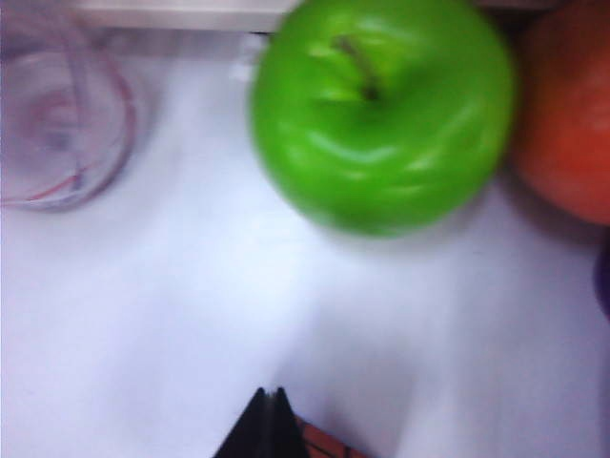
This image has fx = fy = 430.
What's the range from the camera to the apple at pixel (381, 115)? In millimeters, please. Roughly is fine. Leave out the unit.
115

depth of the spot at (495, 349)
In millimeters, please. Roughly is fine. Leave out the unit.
170

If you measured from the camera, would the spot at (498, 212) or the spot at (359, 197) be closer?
spot at (359, 197)

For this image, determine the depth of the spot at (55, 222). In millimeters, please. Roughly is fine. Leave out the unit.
191

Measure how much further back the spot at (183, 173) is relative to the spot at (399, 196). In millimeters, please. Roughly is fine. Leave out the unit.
73

